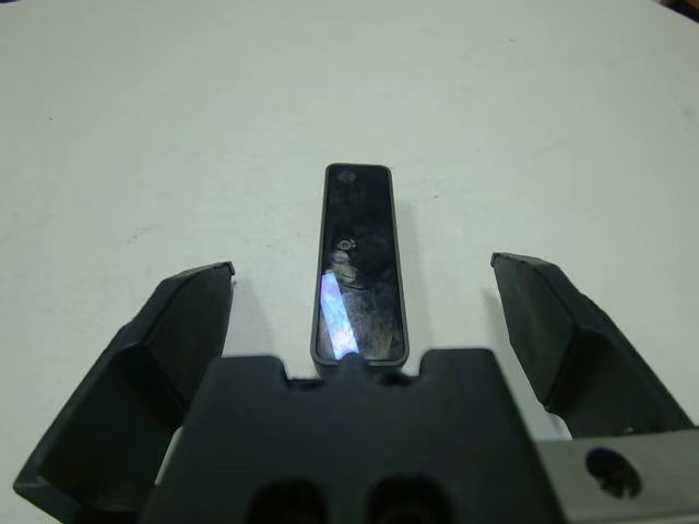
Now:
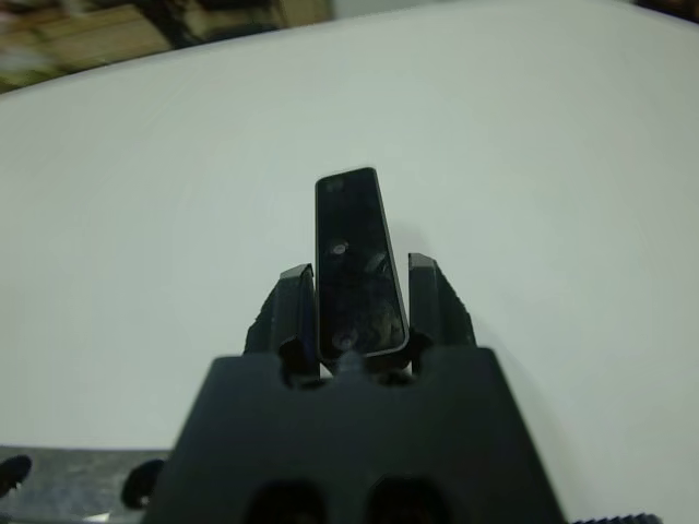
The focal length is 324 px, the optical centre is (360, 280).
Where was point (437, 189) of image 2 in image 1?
[453, 171]
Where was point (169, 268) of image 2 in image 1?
[152, 227]
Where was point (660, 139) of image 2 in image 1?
[683, 145]
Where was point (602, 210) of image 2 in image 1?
[620, 215]
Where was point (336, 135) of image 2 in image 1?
[348, 95]
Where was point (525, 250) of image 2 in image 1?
[540, 250]
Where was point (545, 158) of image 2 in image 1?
[568, 151]
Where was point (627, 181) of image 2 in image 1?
[648, 187]
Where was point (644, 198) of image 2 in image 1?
[663, 207]
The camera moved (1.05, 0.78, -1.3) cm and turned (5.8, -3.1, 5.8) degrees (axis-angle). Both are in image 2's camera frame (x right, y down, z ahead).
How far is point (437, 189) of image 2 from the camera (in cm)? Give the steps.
Match in image 1: (453, 171)
Lens distortion: small
Corrected for the turn = (453, 171) rotated by (-5.8, 3.1, -5.8) degrees = (459, 195)
Disparity in x = 459 - 437 = 22 px
Pixels from centre = 459 - 360 = 99 px
Depth = (focal length * move right - pixels from centre * move ahead) / disparity = (324 * 1.05 - 99 * (-1.3)) / 22 = (340.2 - (-128.7)) / 22 = 468.9 / 22 = 21.3 cm
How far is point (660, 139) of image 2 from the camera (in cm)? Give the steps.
Match in image 1: (683, 145)
Lens distortion: too large to triangulate
Depth by eye ≈ 23.4 cm
